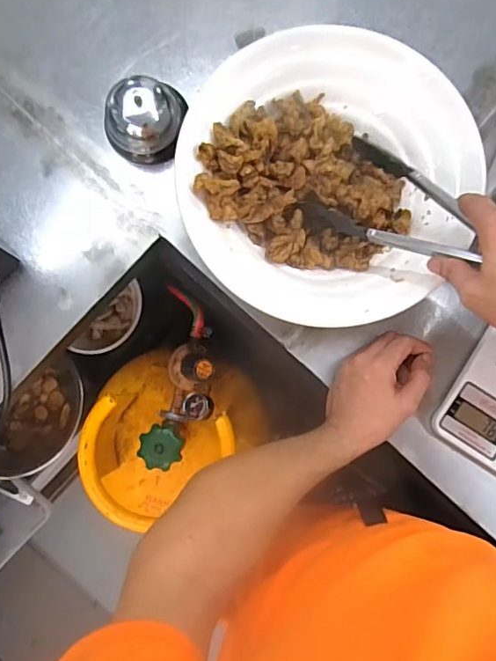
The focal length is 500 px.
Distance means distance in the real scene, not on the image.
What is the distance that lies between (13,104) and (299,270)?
386mm

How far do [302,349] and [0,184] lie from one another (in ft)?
1.276

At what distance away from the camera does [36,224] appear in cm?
57.1

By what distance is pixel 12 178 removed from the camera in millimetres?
577

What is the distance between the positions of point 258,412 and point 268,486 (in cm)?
43.1

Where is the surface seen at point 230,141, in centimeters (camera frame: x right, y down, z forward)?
(-1.7, -18.4, 49.4)

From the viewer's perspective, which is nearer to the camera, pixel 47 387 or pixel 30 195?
pixel 30 195

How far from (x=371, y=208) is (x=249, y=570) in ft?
1.150

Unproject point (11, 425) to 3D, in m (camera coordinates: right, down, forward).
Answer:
(-0.445, 0.180, 0.950)

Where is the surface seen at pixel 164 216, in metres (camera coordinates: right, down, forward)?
(-0.093, -0.128, 0.568)

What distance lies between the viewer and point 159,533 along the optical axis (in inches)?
14.58

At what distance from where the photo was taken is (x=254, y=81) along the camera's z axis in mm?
515

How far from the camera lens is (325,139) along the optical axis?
1.794ft

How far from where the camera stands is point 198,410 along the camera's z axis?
2.406 feet

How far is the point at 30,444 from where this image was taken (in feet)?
3.057

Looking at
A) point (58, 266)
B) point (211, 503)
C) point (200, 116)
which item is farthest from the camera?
point (58, 266)

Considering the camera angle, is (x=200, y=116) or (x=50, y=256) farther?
(x=50, y=256)

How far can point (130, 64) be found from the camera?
1.959ft

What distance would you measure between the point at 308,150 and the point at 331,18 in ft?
0.661

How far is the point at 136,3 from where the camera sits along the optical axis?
61.2 centimetres

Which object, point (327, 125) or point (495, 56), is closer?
point (327, 125)

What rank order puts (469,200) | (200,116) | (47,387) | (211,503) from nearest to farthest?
(211,503), (469,200), (200,116), (47,387)

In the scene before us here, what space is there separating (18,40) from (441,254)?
54.1cm
